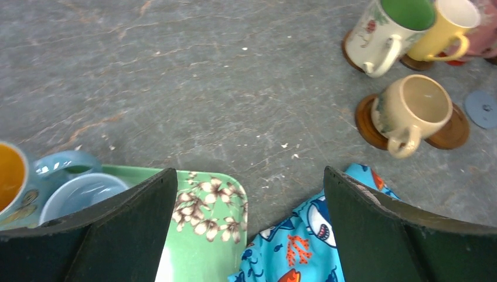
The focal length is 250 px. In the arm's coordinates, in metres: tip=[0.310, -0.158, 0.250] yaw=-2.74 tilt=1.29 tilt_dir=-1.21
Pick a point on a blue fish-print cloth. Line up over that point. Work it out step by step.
Blue fish-print cloth: at (290, 255)
Spot straight below the gripper: (228, 218)
Error right in the image ≈ 0.084 m
Error up in the image ≈ -0.049 m
Image right, in the arm's axes = (cos(yaw), sin(yaw)) = (cos(-2.74), sin(-2.74)) = (-0.920, -0.391)
Image up, in the arm's axes = (-sin(yaw), cos(yaw)) = (0.391, -0.920)
Move = error right × image right + error up × image up = 0.084 × (-0.920, -0.391) + (-0.049) × (0.391, -0.920) = (-0.096, 0.012) m
New position = tip + move = (0.310, -0.158) + (-0.096, 0.012) = (0.214, -0.146) m
Distance to move = √((-0.096)² + 0.012²) = 0.097 m
Lined up before the move (within 0.02 m)? 0.097 ≥ 0.02, so no
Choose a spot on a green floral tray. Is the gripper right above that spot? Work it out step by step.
Green floral tray: at (206, 241)
Spot straight below the gripper: (228, 218)
Error right in the image ≈ -0.029 m
Error up in the image ≈ -0.030 m
Image right, in the arm's axes = (cos(yaw), sin(yaw)) = (cos(-2.74), sin(-2.74)) = (-0.920, -0.391)
Image up, in the arm's axes = (-sin(yaw), cos(yaw)) = (0.391, -0.920)
Move = error right × image right + error up × image up = -0.029 × (-0.920, -0.391) + (-0.030) × (0.391, -0.920) = (0.015, 0.039) m
New position = tip + move = (0.310, -0.158) + (0.015, 0.039) = (0.325, -0.119) m
Distance to move = √(0.015² + 0.039²) = 0.042 m
Lined up (within 0.02 m)? 0.042 ≥ 0.02, so no
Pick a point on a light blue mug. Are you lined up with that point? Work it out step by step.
Light blue mug: at (31, 177)
Spot straight below the gripper: (228, 218)
Error right in the image ≈ -0.198 m
Error up in the image ≈ 0.023 m
Image right, in the arm's axes = (cos(yaw), sin(yaw)) = (cos(-2.74), sin(-2.74)) = (-0.920, -0.391)
Image up, in the arm's axes = (-sin(yaw), cos(yaw)) = (0.391, -0.920)
Move = error right × image right + error up × image up = -0.198 × (-0.920, -0.391) + 0.023 × (0.391, -0.920) = (0.191, 0.056) m
New position = tip + move = (0.310, -0.158) + (0.191, 0.056) = (0.501, -0.102) m
Distance to move = √(0.191² + 0.056²) = 0.199 m
Lined up (within 0.02 m)? 0.199 ≥ 0.02, so no
